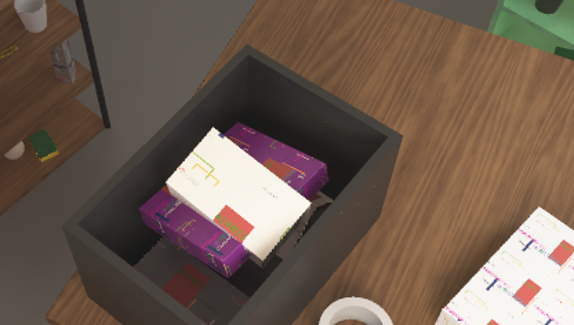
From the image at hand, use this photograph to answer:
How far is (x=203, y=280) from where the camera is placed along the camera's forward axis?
47.37 inches

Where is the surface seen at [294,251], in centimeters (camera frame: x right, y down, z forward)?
(0.9, 10.9, 104.0)

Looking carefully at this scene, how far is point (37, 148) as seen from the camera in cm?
242.1

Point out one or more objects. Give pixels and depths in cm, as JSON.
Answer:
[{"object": "box", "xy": [536, 303], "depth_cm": 119.7}]

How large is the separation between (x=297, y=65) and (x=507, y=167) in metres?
0.381

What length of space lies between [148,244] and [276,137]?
0.259 metres

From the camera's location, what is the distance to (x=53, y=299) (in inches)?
87.08

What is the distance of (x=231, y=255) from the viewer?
41.85 inches

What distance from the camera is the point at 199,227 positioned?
110.1 centimetres

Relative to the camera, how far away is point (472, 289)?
1203mm

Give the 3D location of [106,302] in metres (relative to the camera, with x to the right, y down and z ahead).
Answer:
(-0.253, 0.198, 1.171)

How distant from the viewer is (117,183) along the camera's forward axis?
3.541ft

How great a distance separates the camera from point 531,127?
4.694 ft

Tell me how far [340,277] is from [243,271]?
5.59 inches

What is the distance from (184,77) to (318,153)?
1.435 meters
